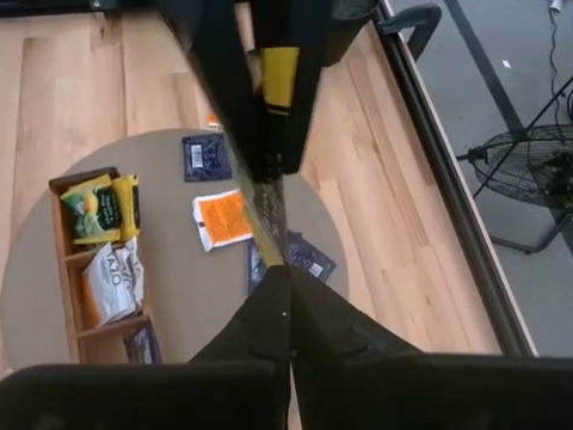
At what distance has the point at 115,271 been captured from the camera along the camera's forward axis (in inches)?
13.57

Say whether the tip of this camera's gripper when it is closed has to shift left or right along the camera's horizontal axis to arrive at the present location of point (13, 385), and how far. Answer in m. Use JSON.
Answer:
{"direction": "left", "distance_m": 0.024}

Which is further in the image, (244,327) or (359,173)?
(359,173)

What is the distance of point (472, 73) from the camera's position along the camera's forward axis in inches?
70.97

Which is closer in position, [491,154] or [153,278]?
[153,278]

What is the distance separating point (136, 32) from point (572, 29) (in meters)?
2.272

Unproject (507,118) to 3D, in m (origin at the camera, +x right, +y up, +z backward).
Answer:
(0.933, 0.407, -1.726)

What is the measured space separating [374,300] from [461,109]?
1.515 metres

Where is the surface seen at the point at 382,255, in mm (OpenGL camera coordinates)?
(113, -48, -471)

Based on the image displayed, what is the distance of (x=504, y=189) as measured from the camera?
130.0 cm

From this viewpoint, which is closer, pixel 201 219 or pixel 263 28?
pixel 263 28

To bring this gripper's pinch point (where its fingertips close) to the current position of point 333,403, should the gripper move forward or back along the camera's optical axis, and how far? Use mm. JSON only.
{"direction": "back", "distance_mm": 45}

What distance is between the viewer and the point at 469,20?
1.945m

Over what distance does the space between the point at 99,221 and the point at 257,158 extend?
1.091ft

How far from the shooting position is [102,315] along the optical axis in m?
0.355

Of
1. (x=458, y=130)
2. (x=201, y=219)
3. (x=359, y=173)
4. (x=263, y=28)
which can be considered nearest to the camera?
(x=263, y=28)

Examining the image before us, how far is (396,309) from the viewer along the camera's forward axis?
1.467ft

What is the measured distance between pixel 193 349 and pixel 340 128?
0.339m

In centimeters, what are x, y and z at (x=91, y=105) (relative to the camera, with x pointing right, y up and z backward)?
(-25.9, 14.5, -48.9)

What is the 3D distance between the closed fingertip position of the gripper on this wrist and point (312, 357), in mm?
35

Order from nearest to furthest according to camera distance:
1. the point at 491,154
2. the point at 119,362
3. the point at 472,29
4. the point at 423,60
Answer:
the point at 119,362 < the point at 491,154 < the point at 423,60 < the point at 472,29

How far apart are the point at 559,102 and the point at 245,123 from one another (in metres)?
2.152

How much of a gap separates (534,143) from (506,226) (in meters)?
0.402

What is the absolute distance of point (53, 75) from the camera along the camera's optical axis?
1.634 ft

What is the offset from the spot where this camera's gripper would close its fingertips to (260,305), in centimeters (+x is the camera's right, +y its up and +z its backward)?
(-0.5, 0.1, 3.1)

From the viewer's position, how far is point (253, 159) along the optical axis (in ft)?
0.318

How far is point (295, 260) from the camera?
0.441 m
